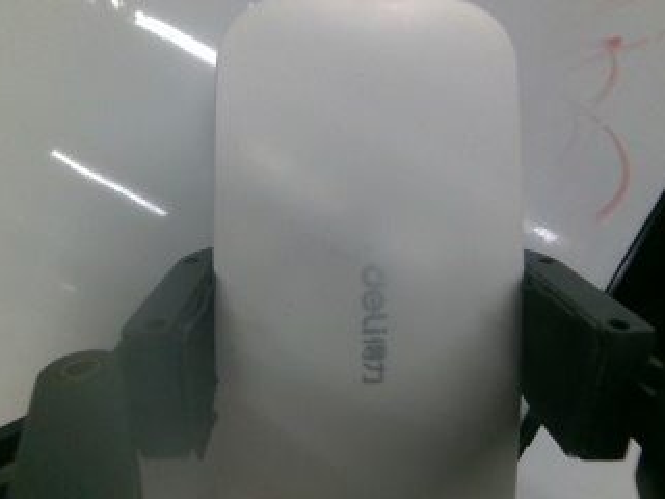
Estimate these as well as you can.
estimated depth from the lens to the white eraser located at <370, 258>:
84 millimeters
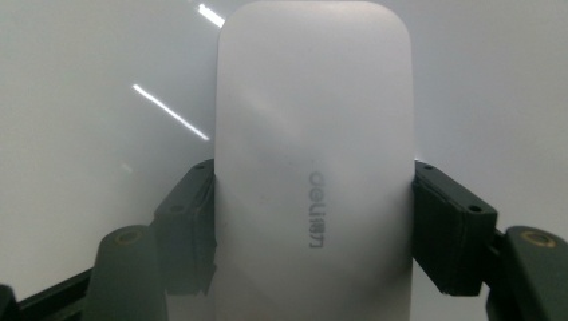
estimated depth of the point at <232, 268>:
85 millimeters
